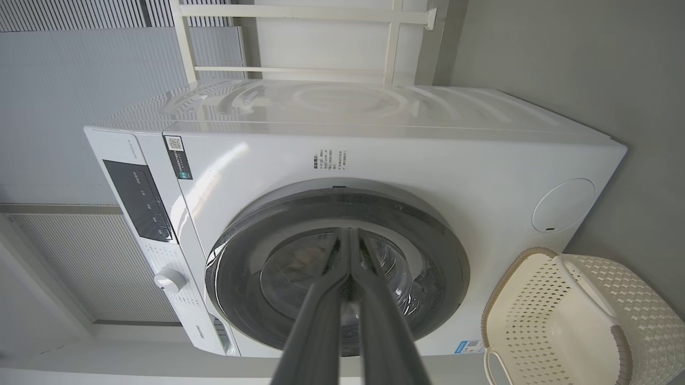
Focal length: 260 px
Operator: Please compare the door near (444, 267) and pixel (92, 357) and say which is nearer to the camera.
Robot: The door near (444, 267)
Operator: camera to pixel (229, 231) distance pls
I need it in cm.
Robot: Approximately 37 cm
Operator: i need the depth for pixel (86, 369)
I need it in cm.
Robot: Approximately 116 cm
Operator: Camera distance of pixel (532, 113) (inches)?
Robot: Approximately 18 in
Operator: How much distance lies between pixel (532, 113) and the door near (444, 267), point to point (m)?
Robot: Approximately 0.31 m
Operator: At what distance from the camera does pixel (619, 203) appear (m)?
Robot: Approximately 0.38 m
